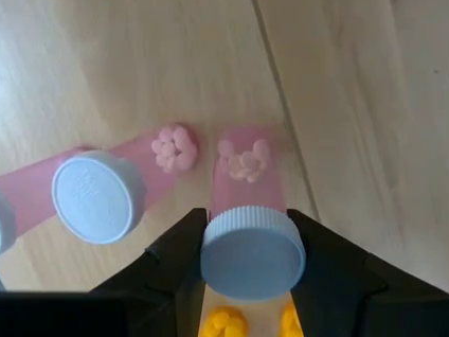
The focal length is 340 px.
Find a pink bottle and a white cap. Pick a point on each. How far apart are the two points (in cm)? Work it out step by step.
Pink bottle: at (253, 256), depth: about 8.1 cm
White cap: at (97, 184), depth: about 9.2 cm
Offset in the image plane: about 4.4 cm
Depth offset = 9.2 - 8.1 = 1.1 cm
Distance = sqrt(offset in the image plane^2 + depth offset^2) = sqrt(4.4^2 + 1.1^2) = 4.5 cm
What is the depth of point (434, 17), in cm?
23.0
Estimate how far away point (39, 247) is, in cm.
19.5
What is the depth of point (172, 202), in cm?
16.0
